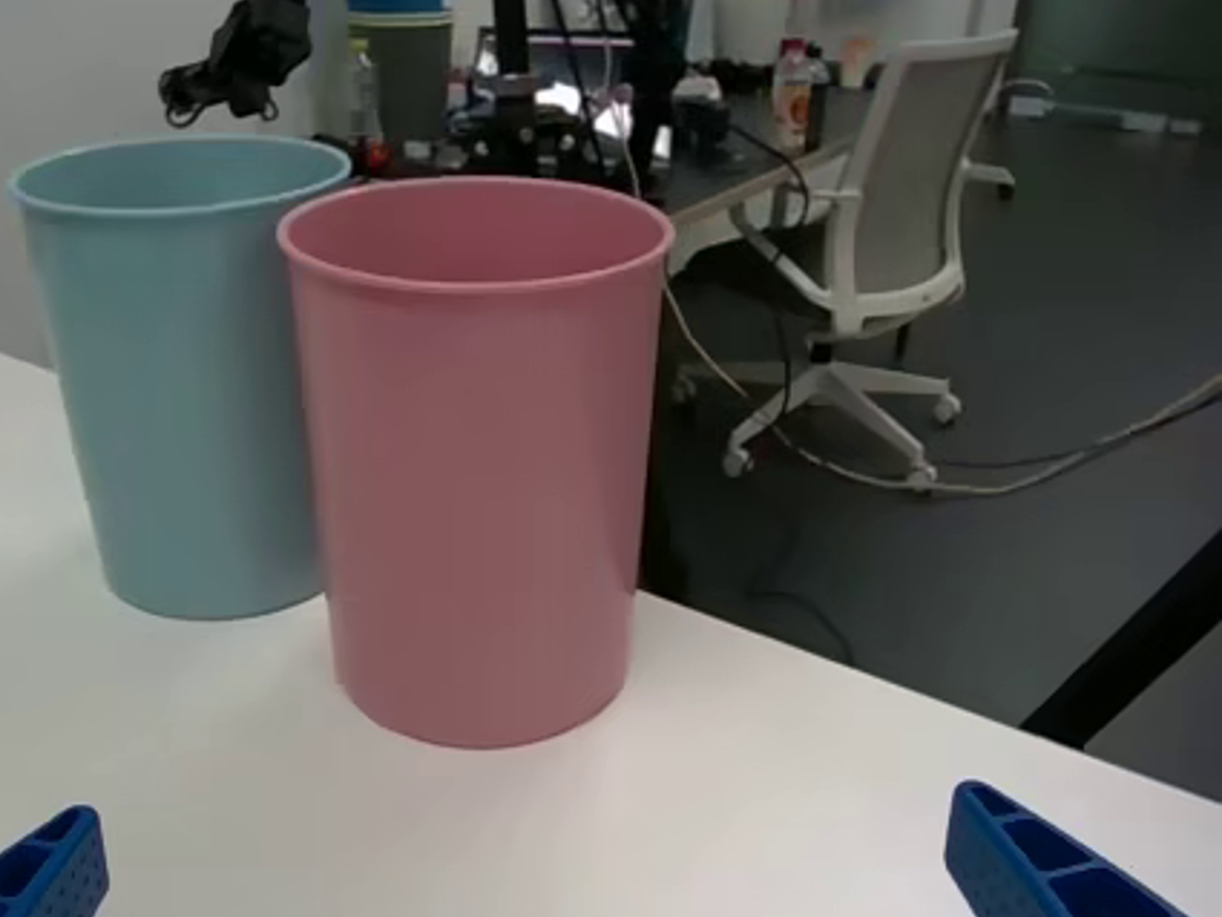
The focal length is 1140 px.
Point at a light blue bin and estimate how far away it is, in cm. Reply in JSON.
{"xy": [165, 306], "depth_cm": 51.3}
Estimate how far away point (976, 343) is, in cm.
331.6
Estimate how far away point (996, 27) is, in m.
5.400
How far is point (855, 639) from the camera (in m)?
2.060
